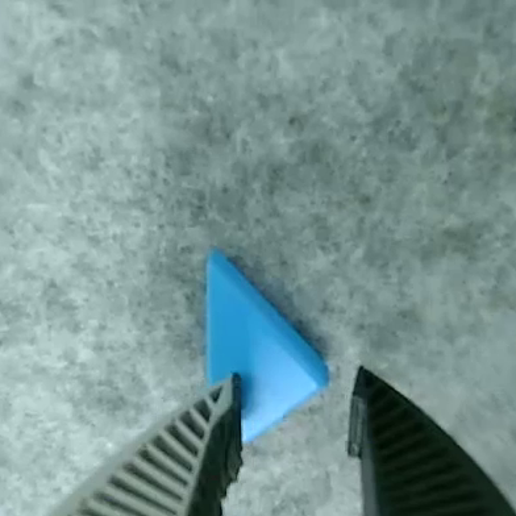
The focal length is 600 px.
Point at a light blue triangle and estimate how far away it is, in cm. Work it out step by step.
Pixel: (253, 344)
Endpoints: (207, 367), (277, 312)
Apparent span = sqrt((277 - 207)^2 + (367 - 312)^2) = 89 px
Physical span: about 1.7 cm
Distance = focal length * physical span / apparent span = 600 * 1.7 / 89 = 11.5 cm
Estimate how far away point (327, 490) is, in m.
0.132
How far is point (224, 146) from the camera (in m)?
0.102
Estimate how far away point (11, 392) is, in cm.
12.0
